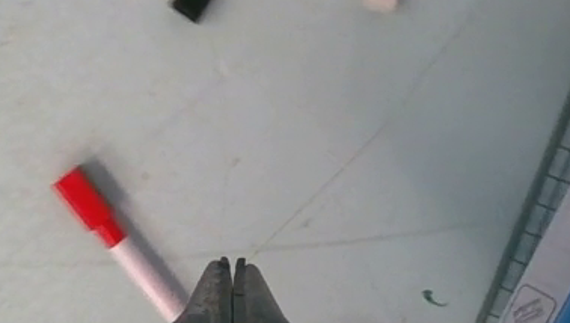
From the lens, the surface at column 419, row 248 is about 27.8 centimetres away.
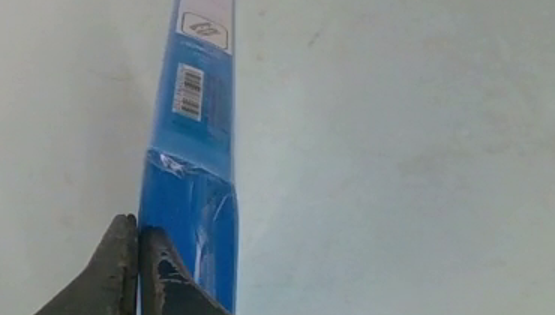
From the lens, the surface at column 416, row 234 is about 35.2 centimetres away.
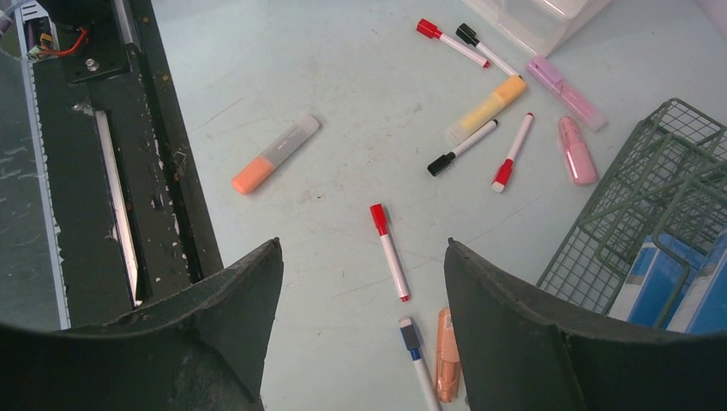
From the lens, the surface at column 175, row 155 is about 42.3 centimetres away.
